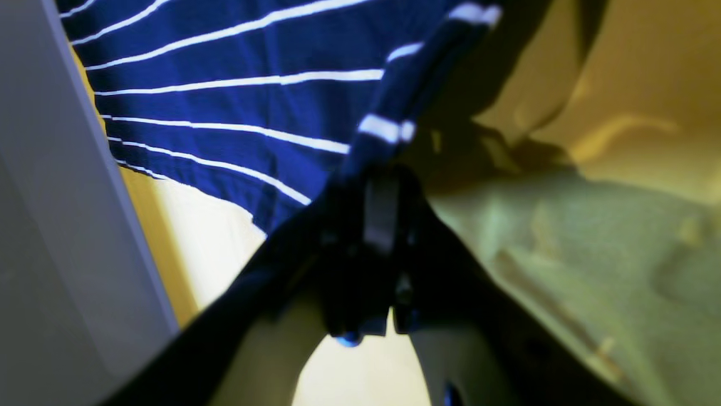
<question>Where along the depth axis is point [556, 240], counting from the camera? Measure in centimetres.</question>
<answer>~12.6 centimetres</answer>
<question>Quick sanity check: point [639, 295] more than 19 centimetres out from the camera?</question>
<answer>No</answer>
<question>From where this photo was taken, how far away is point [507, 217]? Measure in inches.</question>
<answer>~5.3 inches</answer>
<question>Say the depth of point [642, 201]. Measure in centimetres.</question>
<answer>~10.6 centimetres</answer>
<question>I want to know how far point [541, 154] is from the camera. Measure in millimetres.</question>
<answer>~121 millimetres</answer>
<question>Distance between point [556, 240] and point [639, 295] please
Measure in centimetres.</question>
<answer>~2.8 centimetres</answer>
